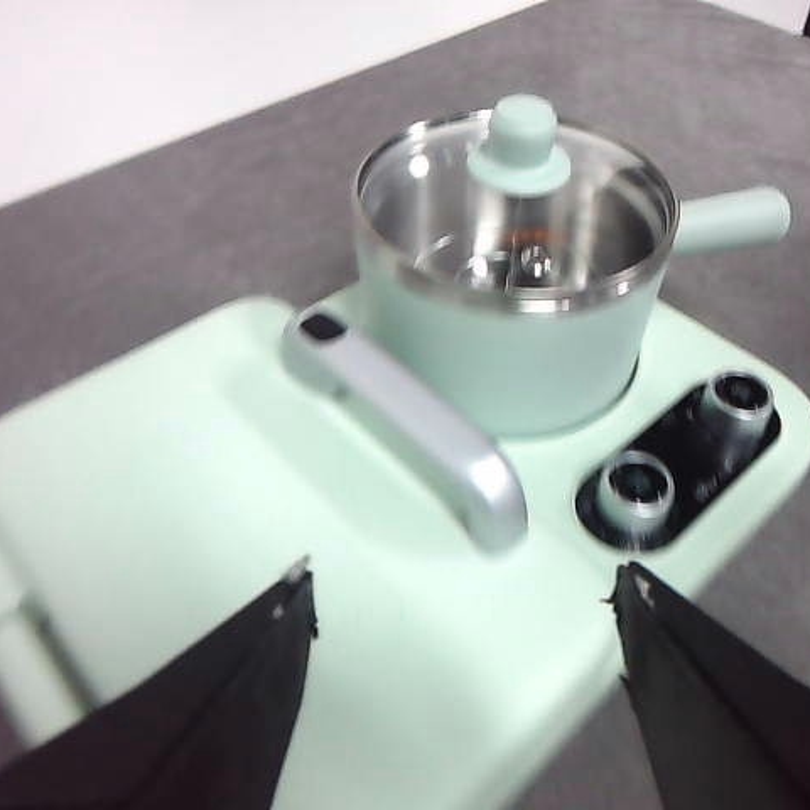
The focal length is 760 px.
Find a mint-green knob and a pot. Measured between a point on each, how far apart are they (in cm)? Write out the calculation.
Mint-green knob: pixel (518, 159), depth: about 34.6 cm
Pot: pixel (545, 304), depth: about 32.3 cm
Gap across the image: about 6.9 cm
Depth gap = 34.6 - 32.3 = 2.3 cm
Distance = sqrt(gap across the image^2 + depth gap^2) = sqrt(6.9^2 + 2.3^2) = 7.3 cm
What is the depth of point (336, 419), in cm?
35.0
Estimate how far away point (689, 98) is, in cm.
76.1
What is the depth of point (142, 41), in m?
0.614
